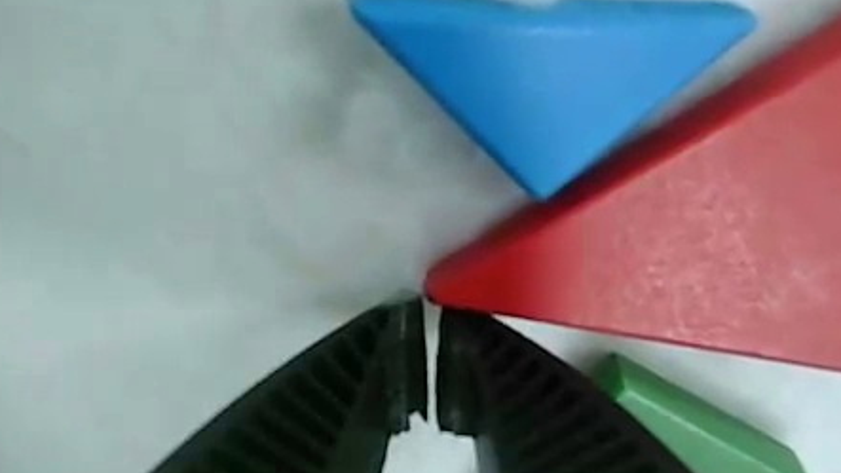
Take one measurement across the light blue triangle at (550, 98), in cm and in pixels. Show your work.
Actual size ≈ 2.4 cm
Edge pixels: (547, 198), (553, 3)
Size in pixels = sqrt((553 - 547)^2 + (198 - 3)^2) = 195 px
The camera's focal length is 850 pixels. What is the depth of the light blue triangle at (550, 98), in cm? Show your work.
Distance from the camera = focal length * actual size / size in pixels = 850 * 2.4 / 195 = 10.5 cm
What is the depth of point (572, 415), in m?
0.103
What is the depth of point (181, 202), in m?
0.117
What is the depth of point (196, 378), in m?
0.128
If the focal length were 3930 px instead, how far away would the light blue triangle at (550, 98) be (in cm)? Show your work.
Distance from the camera = focal length * actual size / size in pixels = 3930 * 2.4 / 195 = 48.4 cm
